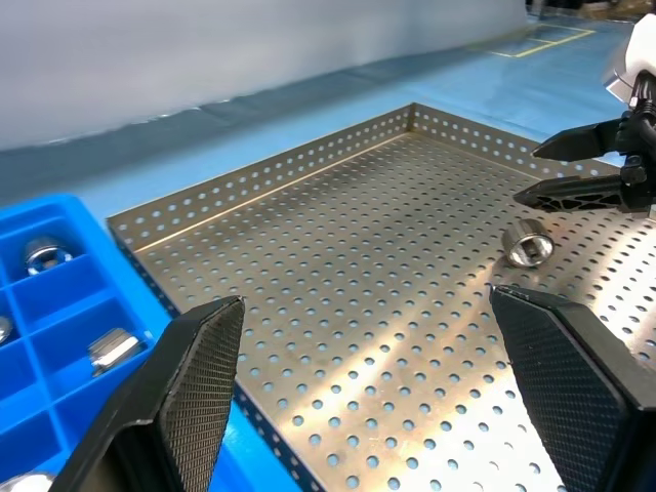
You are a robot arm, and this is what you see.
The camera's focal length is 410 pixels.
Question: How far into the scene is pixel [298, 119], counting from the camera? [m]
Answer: 0.593

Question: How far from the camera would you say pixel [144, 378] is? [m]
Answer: 0.065

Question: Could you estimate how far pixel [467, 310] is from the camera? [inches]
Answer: 11.8

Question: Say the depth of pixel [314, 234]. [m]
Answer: 0.373

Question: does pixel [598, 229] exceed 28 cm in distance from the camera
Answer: yes

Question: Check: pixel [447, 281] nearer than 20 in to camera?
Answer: yes

